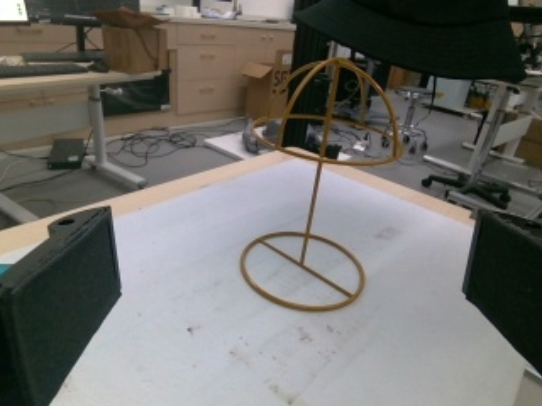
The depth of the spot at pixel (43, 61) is 5.3ft.
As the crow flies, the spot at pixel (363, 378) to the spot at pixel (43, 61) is 6.1ft.
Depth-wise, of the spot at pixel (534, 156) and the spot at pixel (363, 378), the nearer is the spot at pixel (363, 378).
